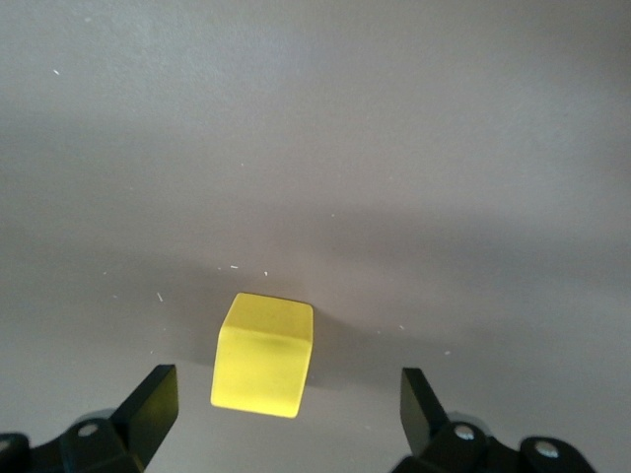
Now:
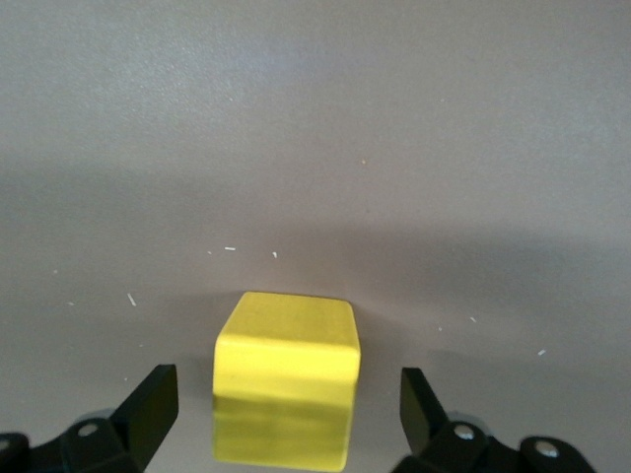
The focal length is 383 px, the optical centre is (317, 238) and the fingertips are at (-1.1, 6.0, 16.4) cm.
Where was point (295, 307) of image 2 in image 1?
[273, 308]
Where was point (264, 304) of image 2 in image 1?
[252, 304]
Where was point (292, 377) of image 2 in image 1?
[268, 357]
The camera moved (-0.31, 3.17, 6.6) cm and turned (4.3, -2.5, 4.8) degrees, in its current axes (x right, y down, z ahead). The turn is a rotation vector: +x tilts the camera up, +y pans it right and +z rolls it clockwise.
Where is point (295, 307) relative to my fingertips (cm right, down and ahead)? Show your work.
Same point in image 1: (273, 308)
Lens distortion: small
Corrected for the turn = (273, 308) rotated by (-4.3, 2.5, -4.8) degrees = (297, 341)
Shift in y = 341 - 307 = 34 px
Pixels from centre = 341 - 238 = 103 px
Depth = (focal length * move down - pixels from centre * move ahead) / shift = (383 * 3.17 - 103 * 6.6) / 34 = (1214.11 - 679.8) / 34 = 534.31 / 34 = 15.7 cm
Right of the camera = (x - centre x) * depth / focal length = (295 - 317) * 15.7 / 383 = -0.9 cm
Down from the camera = (y - centre y) * depth / focal length = (307 - 238) * 15.7 / 383 = 2.8 cm
Offset = (right, down, depth) - fingertips = (-0.9, 2.8, 15.7) - (-1.1, 6.0, 16.4) = (0.2, -3.2, -0.7) cm
Would the fingertips close on that exact spot? no
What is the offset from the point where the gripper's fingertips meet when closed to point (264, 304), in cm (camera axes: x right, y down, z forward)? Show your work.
Same point in image 1: (252, 304)
Lens distortion: small
Corrected for the turn = (252, 304) rotated by (-4.3, 2.5, -4.8) degrees = (275, 338)
Shift in y = 338 - 304 = 34 px
Pixels from centre = 338 - 238 = 100 px
Depth = (focal length * move down - pixels from centre * move ahead) / shift = (383 * 3.17 - 100 * 6.6) / 34 = (1214.11 - 660) / 34 = 554.11 / 34 = 16.3 cm
Right of the camera = (x - centre x) * depth / focal length = (264 - 317) * 16.3 / 383 = -2.3 cm
Down from the camera = (y - centre y) * depth / focal length = (304 - 238) * 16.3 / 383 = 2.8 cm
Offset = (right, down, depth) - fingertips = (-2.3, 2.8, 16.3) - (-1.1, 6.0, 16.4) = (-1.2, -3.2, -0.1) cm
Would the fingertips close on that exact spot? no
